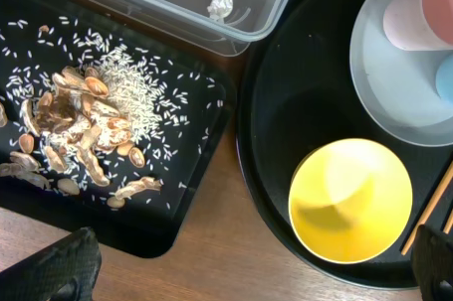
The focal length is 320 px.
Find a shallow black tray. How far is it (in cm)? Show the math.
Location: (136, 228)
Endpoints: (27, 215), (113, 22)
Size in the image = sqrt((113 - 27)^2 + (215 - 22)^2) = 211 px
Real size: about 19.4 cm
Distance from the camera = focal length * real size / size in the image = 320 * 19.4 / 211 = 29.4 cm
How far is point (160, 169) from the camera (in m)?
0.321
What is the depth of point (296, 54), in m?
0.327
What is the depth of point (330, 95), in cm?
33.6
